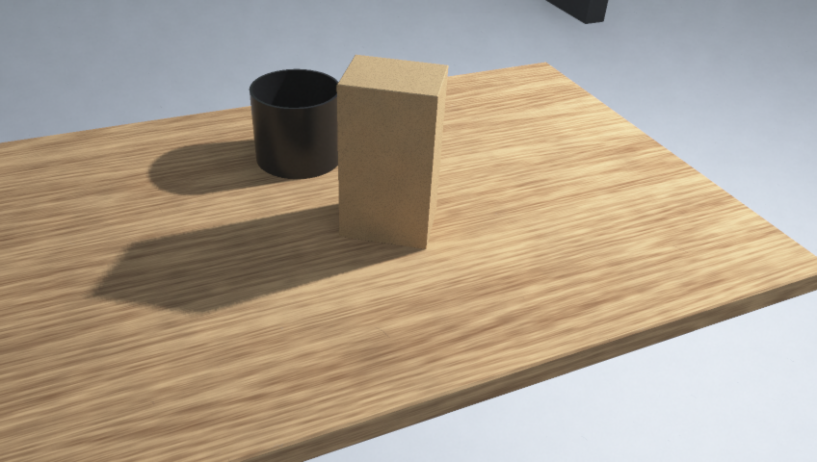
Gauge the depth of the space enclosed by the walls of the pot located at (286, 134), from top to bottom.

9.1cm

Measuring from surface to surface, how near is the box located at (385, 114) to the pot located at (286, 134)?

6.6cm

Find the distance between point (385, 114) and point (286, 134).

18.8cm

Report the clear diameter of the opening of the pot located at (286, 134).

10.0cm

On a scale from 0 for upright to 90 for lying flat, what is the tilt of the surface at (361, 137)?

0 deg

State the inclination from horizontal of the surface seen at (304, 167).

90 deg

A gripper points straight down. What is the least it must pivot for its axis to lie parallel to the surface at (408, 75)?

90 deg

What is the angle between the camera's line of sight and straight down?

53 deg

